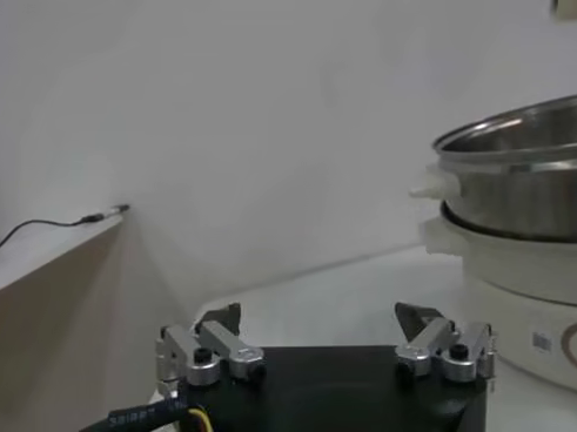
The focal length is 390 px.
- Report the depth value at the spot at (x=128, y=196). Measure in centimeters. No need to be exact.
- approximately 72 centimeters
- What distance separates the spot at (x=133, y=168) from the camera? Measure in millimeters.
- approximately 705 millimeters
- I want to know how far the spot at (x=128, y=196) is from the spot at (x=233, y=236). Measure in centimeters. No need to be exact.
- approximately 21 centimeters
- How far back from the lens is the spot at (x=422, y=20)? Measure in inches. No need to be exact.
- approximately 24 inches
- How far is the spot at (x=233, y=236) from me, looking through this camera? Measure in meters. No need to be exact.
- approximately 0.73 meters
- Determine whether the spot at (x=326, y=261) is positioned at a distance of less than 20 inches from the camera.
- no
